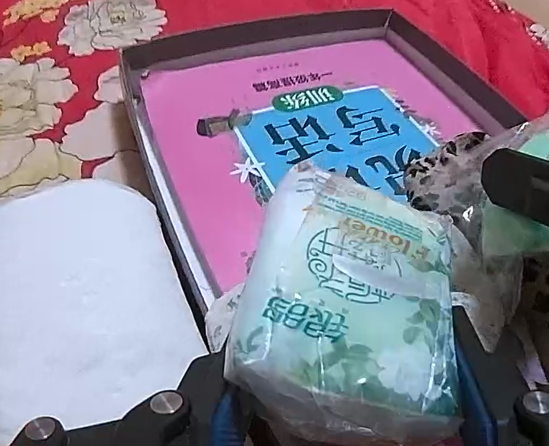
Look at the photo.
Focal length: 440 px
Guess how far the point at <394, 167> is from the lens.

25.1 cm.

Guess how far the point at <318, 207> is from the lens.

11.6 cm.

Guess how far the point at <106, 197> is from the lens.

15.1 cm.

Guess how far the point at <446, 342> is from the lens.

9.6 cm.

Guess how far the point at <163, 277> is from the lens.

14.6 cm.

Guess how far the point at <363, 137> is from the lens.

26.8 cm.

